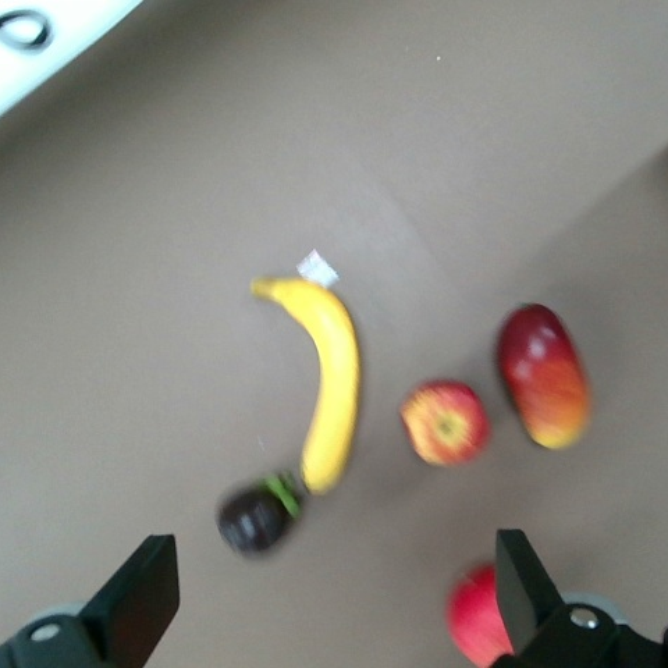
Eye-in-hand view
In this image, how far are the gripper's fingertips from the apple seen at [443, 414]?
1: 60.9 centimeters
2: 40.6 centimeters
3: 27.0 centimeters
Answer: 3
how far do I still have to push forward to be even with the banana seen at [309, 302]
1: 7.4 centimeters
2: 29.9 centimeters
3: 14.9 centimeters
Answer: 2
how to center the jaws on the banana seen at [309, 302]? left or right, up or down, how much
1: 4.5 centimeters to the left, 6.8 centimeters up
2: 4.5 centimeters to the right, 6.8 centimeters up
3: 4.5 centimeters to the right, 6.8 centimeters down
4: 4.5 centimeters to the left, 6.8 centimeters down
Answer: 1
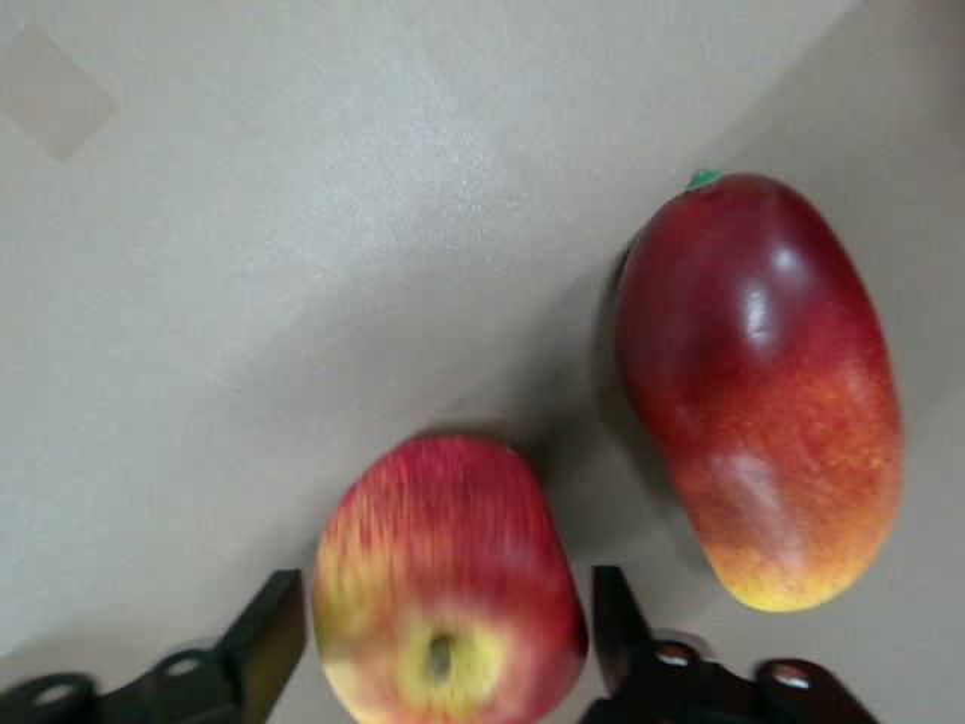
In this image, how far are the gripper's fingertips from the apple seen at [447, 610]?
1: 4.2 centimeters
2: 7.1 centimeters
Answer: 1
